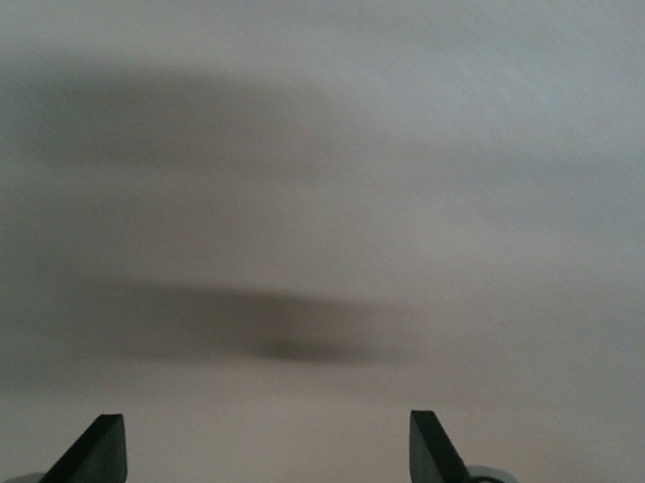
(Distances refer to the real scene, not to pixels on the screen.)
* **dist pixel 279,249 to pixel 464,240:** 79 mm
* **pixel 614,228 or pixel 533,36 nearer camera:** pixel 533,36
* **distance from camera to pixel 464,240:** 207 mm
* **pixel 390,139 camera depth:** 191 mm
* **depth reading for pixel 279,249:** 201 mm
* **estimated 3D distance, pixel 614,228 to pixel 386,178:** 103 mm
